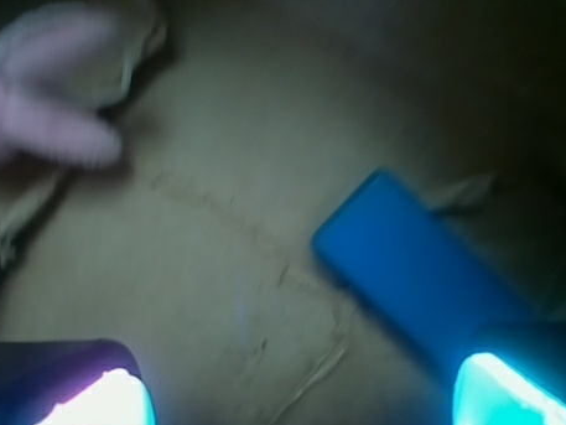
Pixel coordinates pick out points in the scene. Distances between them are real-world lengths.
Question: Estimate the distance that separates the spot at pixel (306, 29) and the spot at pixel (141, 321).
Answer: Roughly 0.115 m.

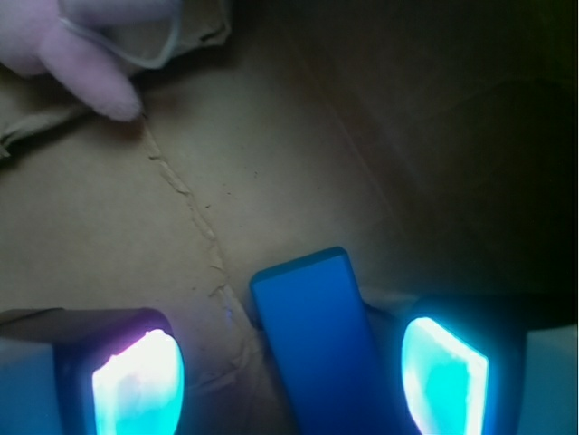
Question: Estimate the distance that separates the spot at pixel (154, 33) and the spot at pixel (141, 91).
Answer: Roughly 0.040 m.

